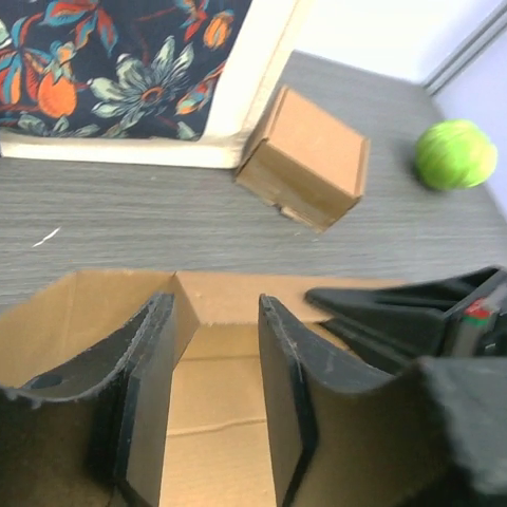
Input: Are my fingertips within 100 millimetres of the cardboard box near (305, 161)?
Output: No
